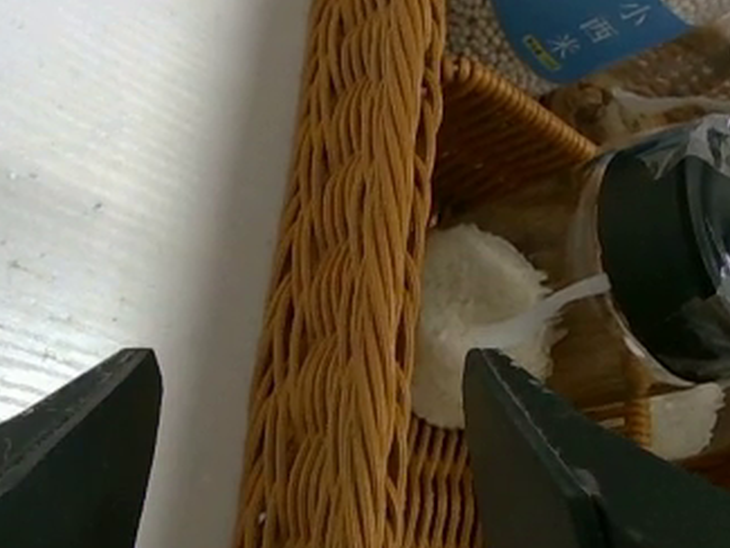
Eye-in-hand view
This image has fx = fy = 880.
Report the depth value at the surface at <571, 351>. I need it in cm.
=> 24 centimetres
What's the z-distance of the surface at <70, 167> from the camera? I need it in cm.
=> 23 centimetres
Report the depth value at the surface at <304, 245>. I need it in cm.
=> 25 centimetres
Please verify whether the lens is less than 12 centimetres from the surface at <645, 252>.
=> No
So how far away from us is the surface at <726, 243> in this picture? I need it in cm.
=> 19 centimetres
